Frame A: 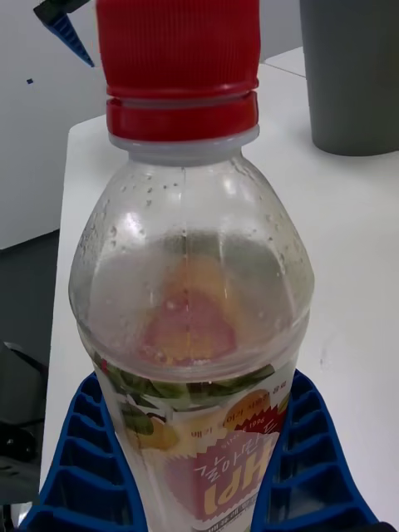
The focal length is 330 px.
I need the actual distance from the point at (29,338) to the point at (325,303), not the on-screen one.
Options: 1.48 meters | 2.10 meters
1.48 meters
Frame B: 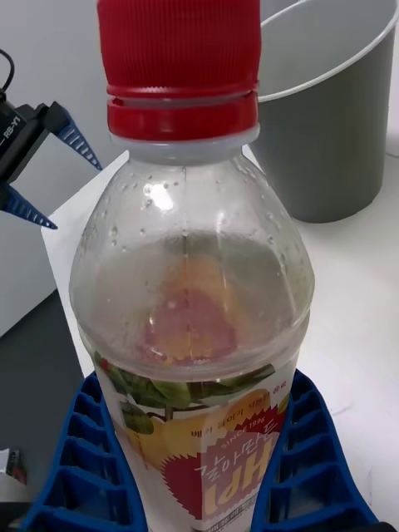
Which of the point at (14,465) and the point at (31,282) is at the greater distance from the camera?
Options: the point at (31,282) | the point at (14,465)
the point at (31,282)
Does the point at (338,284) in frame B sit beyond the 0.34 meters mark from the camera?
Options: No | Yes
Yes
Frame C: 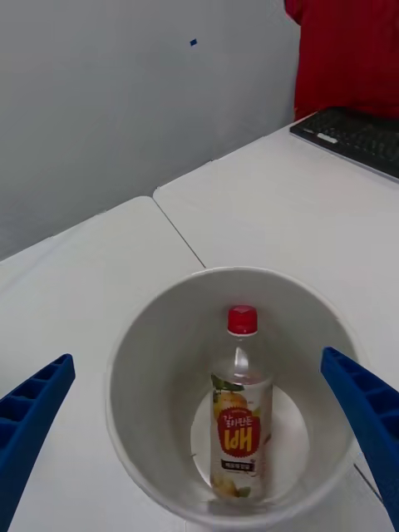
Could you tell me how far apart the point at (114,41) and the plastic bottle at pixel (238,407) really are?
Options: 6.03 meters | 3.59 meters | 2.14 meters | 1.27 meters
1.27 meters
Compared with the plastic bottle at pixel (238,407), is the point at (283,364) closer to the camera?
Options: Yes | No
No
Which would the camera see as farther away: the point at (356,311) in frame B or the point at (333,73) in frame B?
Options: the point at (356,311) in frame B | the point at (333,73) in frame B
the point at (356,311) in frame B
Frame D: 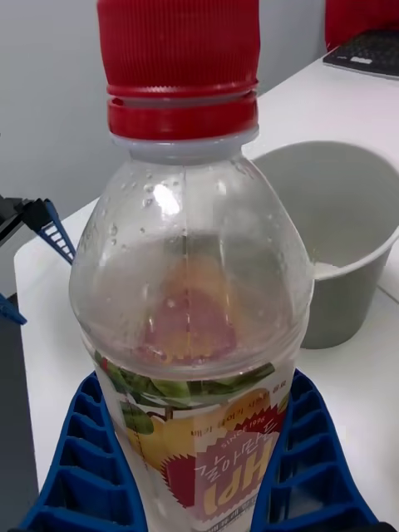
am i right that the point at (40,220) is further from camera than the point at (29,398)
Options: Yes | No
No
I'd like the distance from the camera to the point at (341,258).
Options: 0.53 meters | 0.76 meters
0.53 meters
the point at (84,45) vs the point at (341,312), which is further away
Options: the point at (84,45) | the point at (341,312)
the point at (84,45)
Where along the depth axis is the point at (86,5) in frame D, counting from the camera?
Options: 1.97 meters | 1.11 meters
1.11 meters
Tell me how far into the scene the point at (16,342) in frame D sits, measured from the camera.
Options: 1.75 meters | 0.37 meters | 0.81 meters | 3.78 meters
1.75 meters
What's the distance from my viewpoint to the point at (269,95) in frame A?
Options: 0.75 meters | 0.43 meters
0.75 meters
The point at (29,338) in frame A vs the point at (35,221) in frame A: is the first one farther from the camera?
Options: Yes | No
No
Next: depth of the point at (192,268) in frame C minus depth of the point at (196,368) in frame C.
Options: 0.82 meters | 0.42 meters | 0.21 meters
0.21 meters
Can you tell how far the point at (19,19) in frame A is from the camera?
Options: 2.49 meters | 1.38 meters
1.38 meters
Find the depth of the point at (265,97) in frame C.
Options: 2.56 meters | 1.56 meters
1.56 meters
